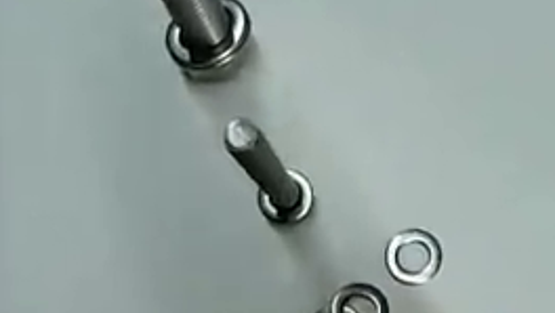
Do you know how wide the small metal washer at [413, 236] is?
1.9 centimeters
